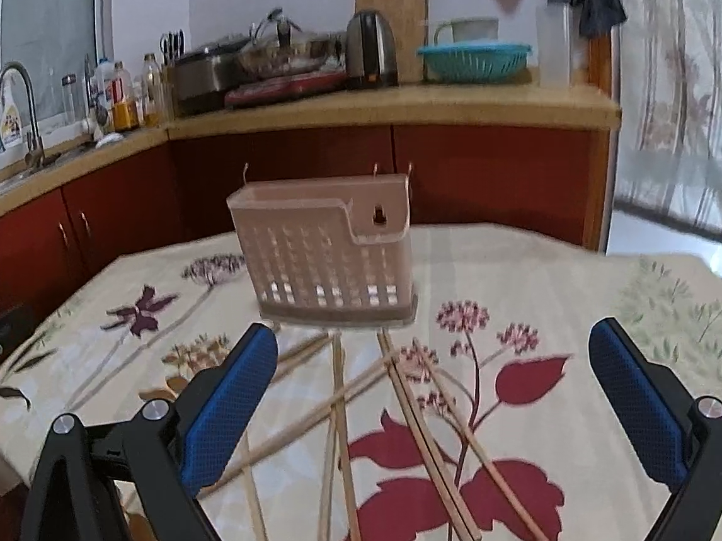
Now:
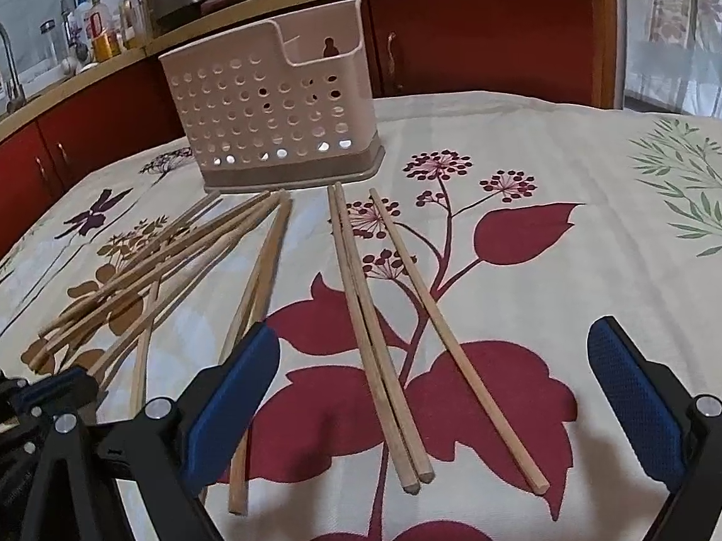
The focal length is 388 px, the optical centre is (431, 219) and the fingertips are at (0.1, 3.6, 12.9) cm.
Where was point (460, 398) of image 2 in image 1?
[493, 494]
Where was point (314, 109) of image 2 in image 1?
[369, 272]
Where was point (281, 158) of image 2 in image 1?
[338, 306]
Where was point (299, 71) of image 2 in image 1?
[360, 244]
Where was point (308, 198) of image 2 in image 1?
[362, 341]
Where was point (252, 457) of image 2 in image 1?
[360, 536]
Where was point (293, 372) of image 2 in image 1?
[381, 482]
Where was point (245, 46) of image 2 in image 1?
[316, 218]
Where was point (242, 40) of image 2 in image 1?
[313, 214]
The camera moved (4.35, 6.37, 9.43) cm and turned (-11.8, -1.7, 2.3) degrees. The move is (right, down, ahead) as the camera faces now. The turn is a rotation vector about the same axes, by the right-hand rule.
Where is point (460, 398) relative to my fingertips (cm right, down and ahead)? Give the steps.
In image 1: (493, 494)
Lens distortion: too large to triangulate
Depth: about 15.1 cm
Right of the camera: about 1.2 cm
Down from the camera: about 7.6 cm
From the fingertips = (right, down, depth) - fingertips = (1.2, 7.6, 15.1) - (0.1, 3.6, 12.9) = (1.1, 4.0, 2.2) cm
Would closing now pinch that exact spot? no
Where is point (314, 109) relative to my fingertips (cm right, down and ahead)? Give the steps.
In image 1: (369, 272)
Lens distortion: too large to triangulate
Depth: about 28.4 cm
Right of the camera: about -9.1 cm
Down from the camera: about -8.5 cm
From the fingertips = (right, down, depth) - fingertips = (-9.1, -8.5, 28.4) - (0.1, 3.6, 12.9) = (-9.2, -12.1, 15.5) cm
Would closing now pinch that exact spot? no
